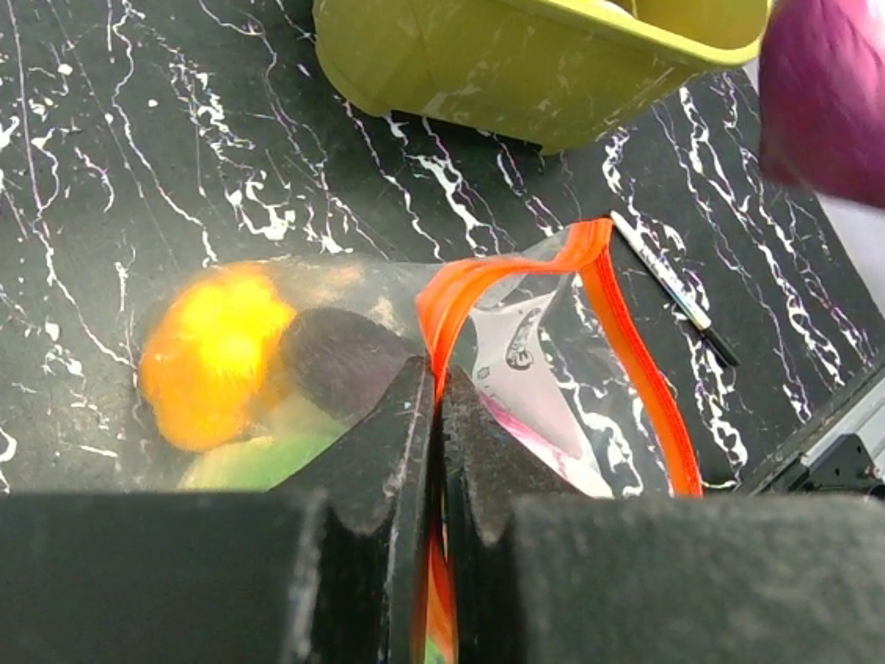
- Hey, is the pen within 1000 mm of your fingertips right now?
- yes
